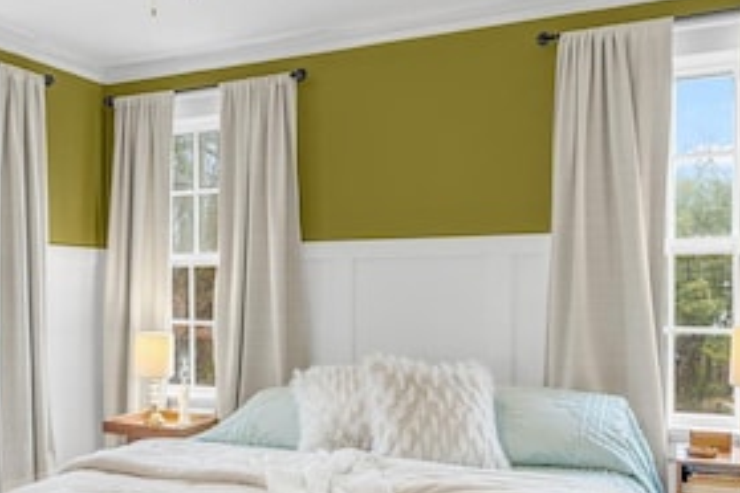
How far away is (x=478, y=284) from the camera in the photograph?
4.50 m

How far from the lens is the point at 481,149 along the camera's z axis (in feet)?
15.0

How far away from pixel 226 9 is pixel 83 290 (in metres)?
1.88

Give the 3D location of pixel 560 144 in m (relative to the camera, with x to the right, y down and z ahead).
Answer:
(0.83, -0.46, 4.33)

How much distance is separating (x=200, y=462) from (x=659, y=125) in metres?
2.53

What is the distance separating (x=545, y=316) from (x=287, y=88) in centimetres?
178

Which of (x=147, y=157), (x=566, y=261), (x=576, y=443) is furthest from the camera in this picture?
(x=147, y=157)

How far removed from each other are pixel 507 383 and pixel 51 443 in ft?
7.80

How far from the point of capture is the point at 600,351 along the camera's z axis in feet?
13.7

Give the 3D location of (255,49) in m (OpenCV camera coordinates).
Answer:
(-0.66, -1.10, 4.93)

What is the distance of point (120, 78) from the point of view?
524 cm

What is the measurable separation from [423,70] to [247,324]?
1.59 metres

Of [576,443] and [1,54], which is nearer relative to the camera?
[576,443]

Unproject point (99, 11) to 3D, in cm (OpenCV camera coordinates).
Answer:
(-135, -118, 425)

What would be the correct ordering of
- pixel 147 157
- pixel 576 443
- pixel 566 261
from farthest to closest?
pixel 147 157 → pixel 566 261 → pixel 576 443

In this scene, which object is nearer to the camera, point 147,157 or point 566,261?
point 566,261

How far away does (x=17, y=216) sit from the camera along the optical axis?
4.33 m

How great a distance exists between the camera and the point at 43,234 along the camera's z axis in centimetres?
451

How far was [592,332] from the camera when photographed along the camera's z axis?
419 centimetres

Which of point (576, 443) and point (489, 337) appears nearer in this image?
point (576, 443)

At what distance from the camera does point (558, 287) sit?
4287 millimetres

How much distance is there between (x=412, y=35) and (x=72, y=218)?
216 cm

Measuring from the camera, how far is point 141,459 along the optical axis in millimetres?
3148
